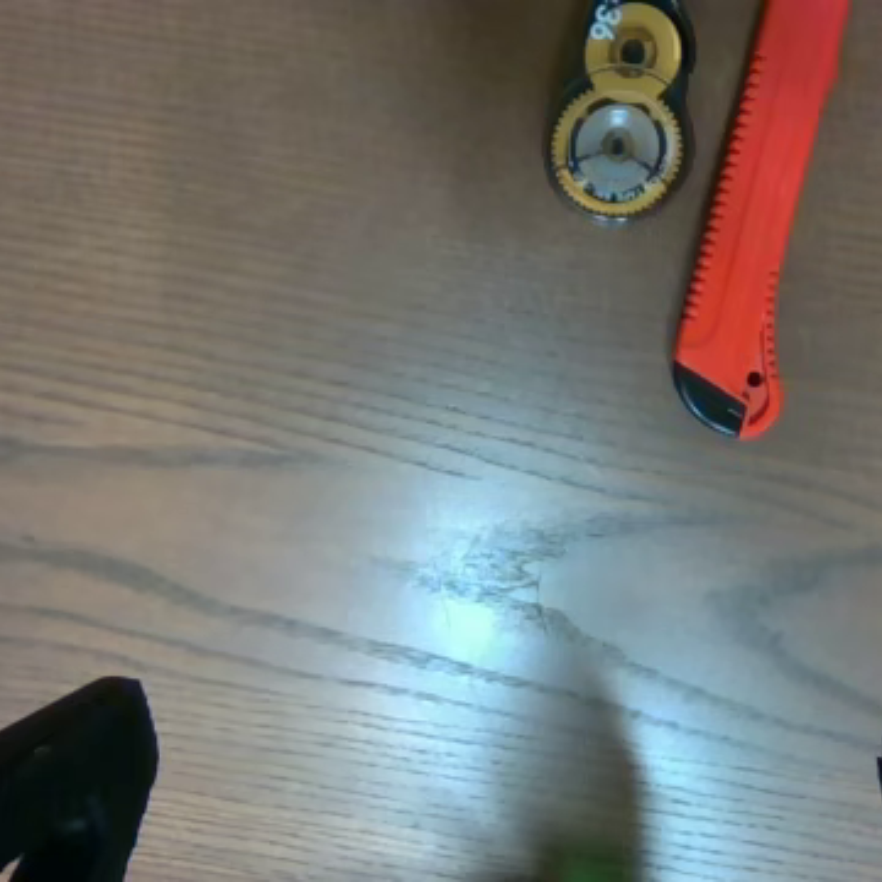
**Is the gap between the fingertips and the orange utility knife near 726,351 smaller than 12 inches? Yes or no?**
yes

